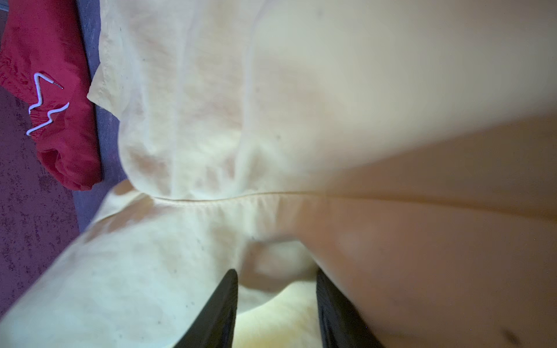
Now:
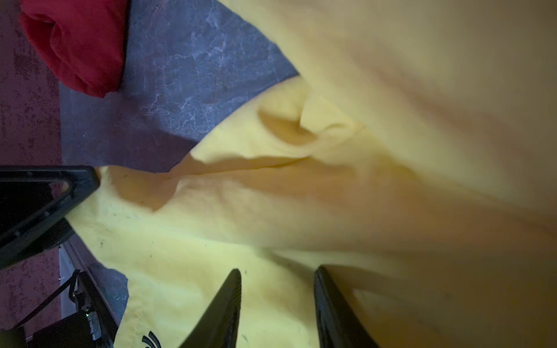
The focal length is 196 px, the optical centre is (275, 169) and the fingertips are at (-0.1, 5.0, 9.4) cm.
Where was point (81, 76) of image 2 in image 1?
[74, 180]
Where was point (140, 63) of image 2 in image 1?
[108, 160]
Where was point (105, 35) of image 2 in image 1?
[83, 150]
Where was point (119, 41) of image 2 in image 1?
[94, 150]
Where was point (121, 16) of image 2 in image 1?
[92, 135]
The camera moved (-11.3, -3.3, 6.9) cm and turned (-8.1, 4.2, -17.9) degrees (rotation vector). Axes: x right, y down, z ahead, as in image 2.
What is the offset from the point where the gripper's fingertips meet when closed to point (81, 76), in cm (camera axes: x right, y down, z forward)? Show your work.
In image 1: (74, 180)
Lens distortion: small
Corrected for the turn = (74, 180) rotated by (8.1, -4.2, 17.9) degrees = (48, 81)
Disparity in x = 48 - 81 = -33 px
Pixels from centre = 48 - 275 = -227 px
Depth = (focal length × move right - pixels from centre × move ahead) / disparity = (196 × (-11.3) - (-227) × 6.9) / (-33) = (-2214.8 - (-1566.3)) / (-33) = -648.5 / (-33) = 19.7 cm
Right of the camera ≈ -19.6 cm
Down from the camera ≈ -8.8 cm
Offset = (right, down, depth) - fingertips = (-19.6, -8.8, 19.7) - (-0.1, 5.0, 9.4) = (-19.5, -13.8, 10.3) cm
Between the fingers? no
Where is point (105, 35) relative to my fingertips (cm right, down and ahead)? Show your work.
In image 1: (83, 150)
Lens distortion: small
Corrected for the turn = (83, 150) rotated by (8.1, -4.2, 17.9) degrees = (64, 50)
Disparity in x = 64 - 105 = -41 px
Pixels from centre = 64 - 275 = -211 px
Depth = (focal length × move right - pixels from centre × move ahead) / disparity = (196 × (-11.3) - (-211) × 6.9) / (-41) = (-2214.8 - (-1455.9)) / (-41) = -758.9 / (-41) = 18.5 cm
Right of the camera ≈ -16.2 cm
Down from the camera ≈ -11.9 cm
Offset = (right, down, depth) - fingertips = (-16.2, -11.9, 18.5) - (-0.1, 5.0, 9.4) = (-16.1, -16.9, 9.1) cm
Between the fingers? no
